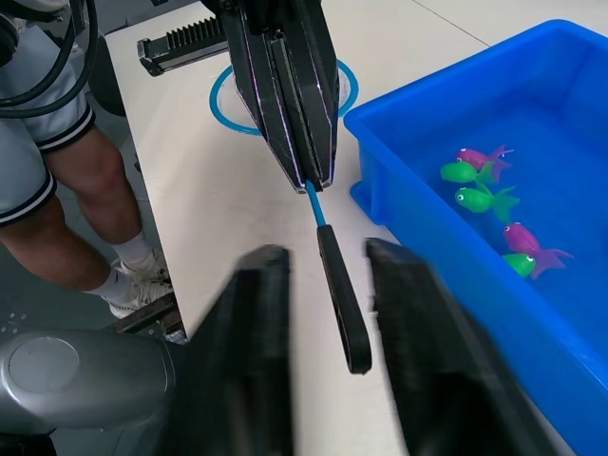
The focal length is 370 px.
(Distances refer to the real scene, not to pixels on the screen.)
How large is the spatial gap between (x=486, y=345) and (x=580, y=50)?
0.304 m

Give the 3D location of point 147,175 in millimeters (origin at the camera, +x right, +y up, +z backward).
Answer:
(-151, 48, -357)

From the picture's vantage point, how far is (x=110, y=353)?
0.351 meters

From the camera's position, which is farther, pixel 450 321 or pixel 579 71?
pixel 579 71

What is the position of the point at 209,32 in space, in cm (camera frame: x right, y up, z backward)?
(-3.9, 8.0, -15.3)

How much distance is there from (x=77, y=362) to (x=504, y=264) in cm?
34.1

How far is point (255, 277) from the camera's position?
78 mm

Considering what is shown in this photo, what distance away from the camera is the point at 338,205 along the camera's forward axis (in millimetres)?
298

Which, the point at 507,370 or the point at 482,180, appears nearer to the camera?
the point at 507,370

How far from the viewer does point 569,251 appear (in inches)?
9.36

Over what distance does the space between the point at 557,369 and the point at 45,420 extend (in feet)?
1.183

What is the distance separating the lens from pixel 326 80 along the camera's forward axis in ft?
0.385

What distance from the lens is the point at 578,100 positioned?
28.1 cm

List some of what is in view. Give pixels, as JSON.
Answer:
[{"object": "net", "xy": [318, 204]}]

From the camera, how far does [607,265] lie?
0.228 m

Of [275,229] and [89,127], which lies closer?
[275,229]

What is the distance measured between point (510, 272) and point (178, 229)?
0.248 metres

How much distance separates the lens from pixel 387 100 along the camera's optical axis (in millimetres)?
243
